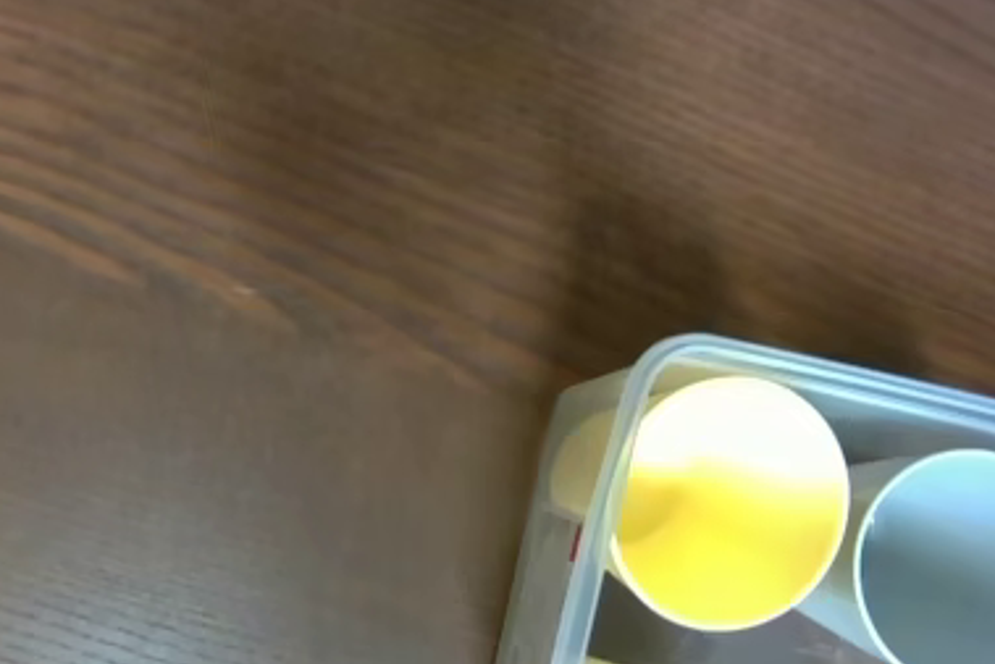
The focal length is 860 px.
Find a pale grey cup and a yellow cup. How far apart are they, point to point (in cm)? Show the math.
Pale grey cup: at (951, 589), depth ≈ 29.4 cm
Yellow cup: at (733, 494), depth ≈ 30.2 cm
Difference across the image ≈ 8.0 cm
Depth difference = 30.2 - 29.4 = 0.8 cm
Straight-line distance = √(difference across the image² + depth difference²) = √(8.0² + 0.8²) = 8.0 cm
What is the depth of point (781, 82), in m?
0.35
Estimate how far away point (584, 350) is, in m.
0.34
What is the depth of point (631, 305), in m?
0.34
